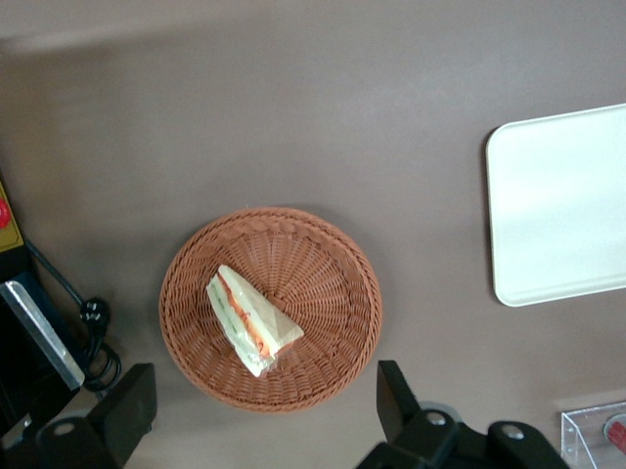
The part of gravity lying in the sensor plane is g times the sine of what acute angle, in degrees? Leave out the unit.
12
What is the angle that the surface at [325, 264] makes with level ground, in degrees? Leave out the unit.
6
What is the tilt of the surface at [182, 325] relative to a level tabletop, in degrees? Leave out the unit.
60
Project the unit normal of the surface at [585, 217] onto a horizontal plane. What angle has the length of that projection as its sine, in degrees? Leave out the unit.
0
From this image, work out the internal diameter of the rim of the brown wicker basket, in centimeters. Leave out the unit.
27
